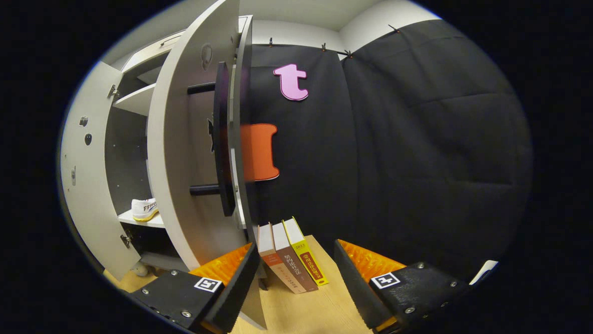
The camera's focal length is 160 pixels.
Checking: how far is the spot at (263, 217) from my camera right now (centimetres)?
82.7
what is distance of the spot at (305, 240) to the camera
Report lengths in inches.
14.3
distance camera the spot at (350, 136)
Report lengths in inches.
34.6
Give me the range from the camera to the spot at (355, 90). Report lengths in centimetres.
88.8
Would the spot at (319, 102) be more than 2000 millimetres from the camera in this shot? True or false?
False
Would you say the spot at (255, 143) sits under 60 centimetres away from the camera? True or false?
False
